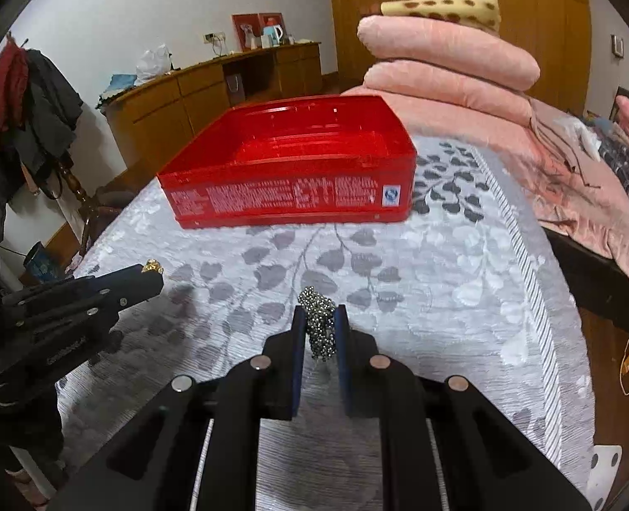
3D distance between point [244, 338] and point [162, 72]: 70.2 in
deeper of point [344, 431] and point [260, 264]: point [260, 264]
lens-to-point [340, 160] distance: 7.4 in
